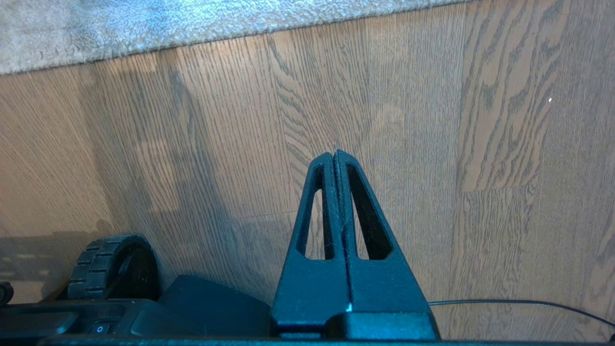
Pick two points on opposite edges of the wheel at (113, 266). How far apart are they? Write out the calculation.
Physical size ≈ 12.9 cm
Endpoints: (74, 266), (156, 267)
Apparent size = √((156 - 74)² + (267 - 266)²) = 82 px
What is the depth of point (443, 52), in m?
0.399
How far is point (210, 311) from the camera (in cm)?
48.3
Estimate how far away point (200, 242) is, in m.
0.537
